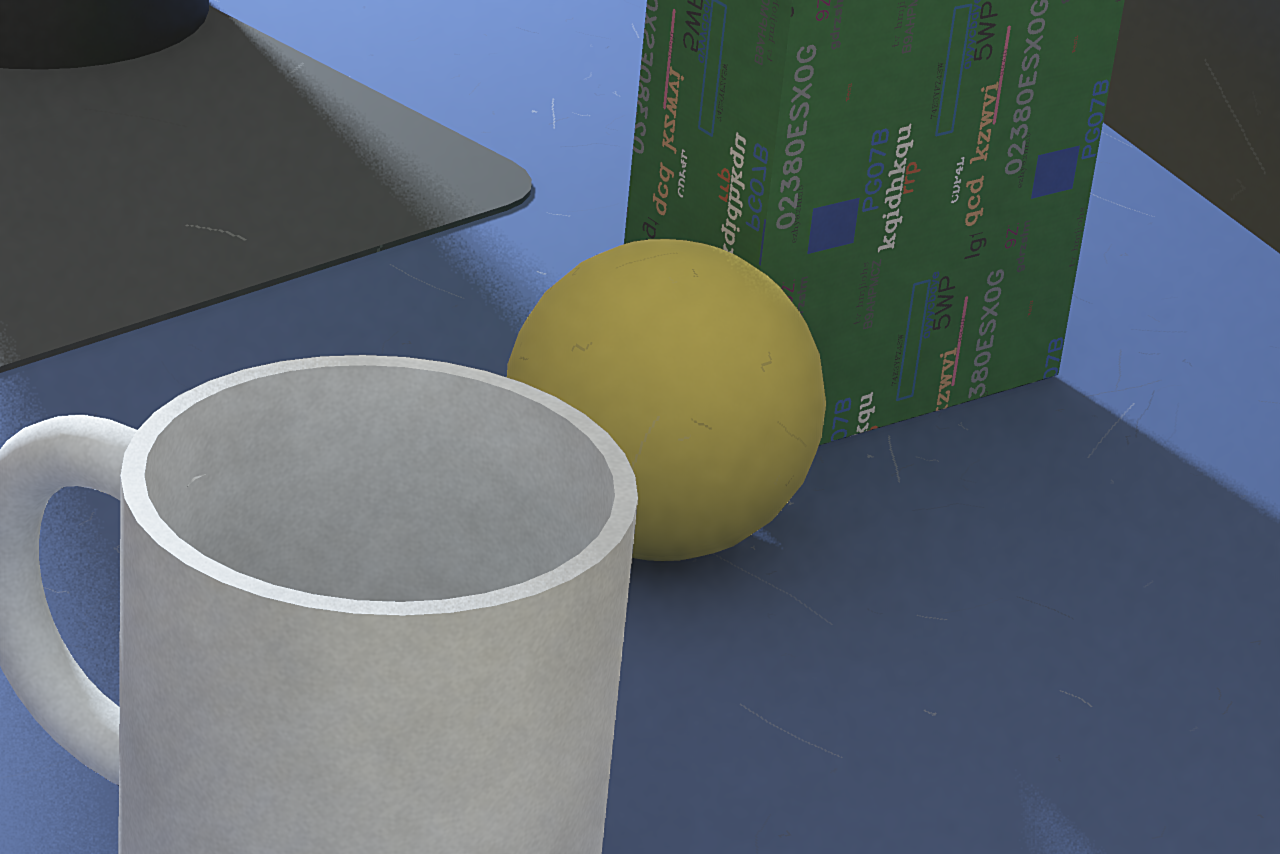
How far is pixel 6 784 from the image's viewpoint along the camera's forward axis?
461 millimetres

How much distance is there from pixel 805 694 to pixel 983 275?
0.12m

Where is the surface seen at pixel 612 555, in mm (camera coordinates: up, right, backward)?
(-16, -3, -379)

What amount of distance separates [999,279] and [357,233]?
142 millimetres

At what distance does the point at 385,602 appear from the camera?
14.30 inches

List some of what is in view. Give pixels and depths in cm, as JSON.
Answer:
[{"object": "ball", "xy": [684, 385], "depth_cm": 50.0}]

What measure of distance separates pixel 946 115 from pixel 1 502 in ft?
0.69

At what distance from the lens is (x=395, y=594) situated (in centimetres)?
43.5

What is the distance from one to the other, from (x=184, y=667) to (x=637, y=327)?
149mm

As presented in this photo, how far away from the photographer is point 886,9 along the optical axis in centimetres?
53.5

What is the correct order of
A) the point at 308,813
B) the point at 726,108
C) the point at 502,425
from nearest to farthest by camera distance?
the point at 308,813, the point at 502,425, the point at 726,108

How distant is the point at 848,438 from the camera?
0.58 m

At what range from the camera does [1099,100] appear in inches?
22.89

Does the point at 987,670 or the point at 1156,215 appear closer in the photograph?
the point at 987,670

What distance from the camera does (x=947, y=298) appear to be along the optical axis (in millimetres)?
580

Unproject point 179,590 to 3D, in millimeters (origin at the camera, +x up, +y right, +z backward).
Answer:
(-20, -57, -370)

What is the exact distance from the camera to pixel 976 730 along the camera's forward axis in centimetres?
49.7

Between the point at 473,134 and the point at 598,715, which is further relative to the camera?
the point at 473,134
